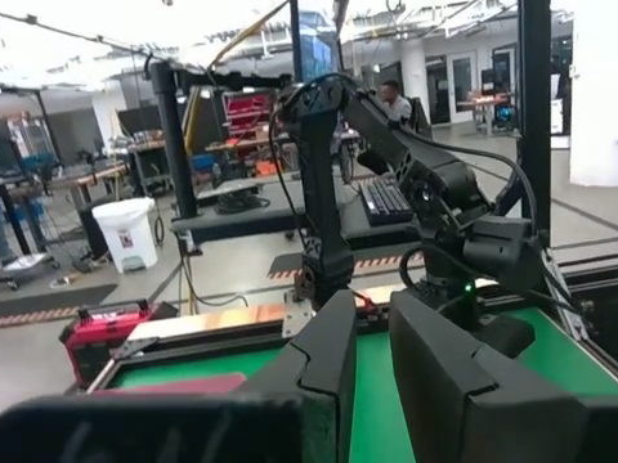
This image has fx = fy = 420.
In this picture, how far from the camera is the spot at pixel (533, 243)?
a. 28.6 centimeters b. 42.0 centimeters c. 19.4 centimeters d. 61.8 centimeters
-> b
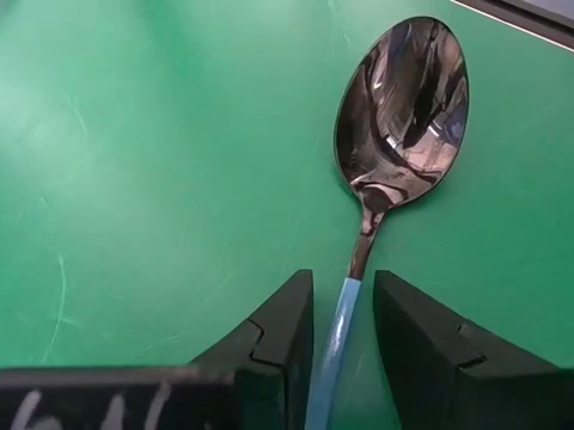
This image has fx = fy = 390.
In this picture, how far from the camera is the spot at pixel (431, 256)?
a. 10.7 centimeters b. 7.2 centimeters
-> a
